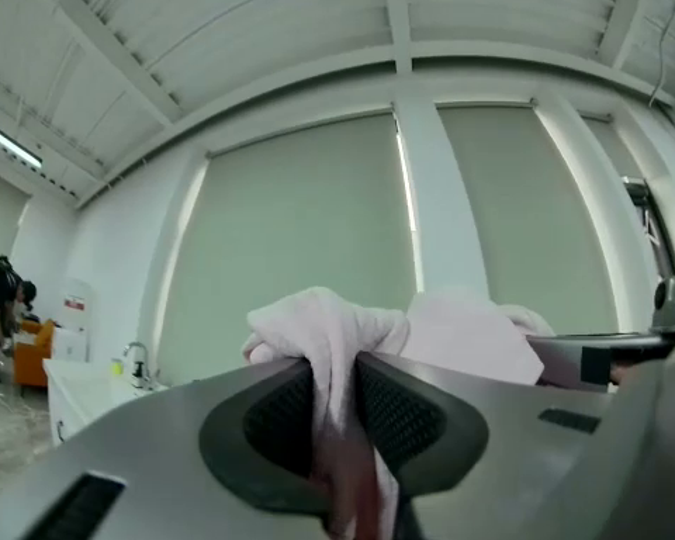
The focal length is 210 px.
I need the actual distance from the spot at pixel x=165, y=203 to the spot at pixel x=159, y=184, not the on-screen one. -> About 361 mm, straight-line.
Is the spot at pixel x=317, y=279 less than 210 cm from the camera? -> yes
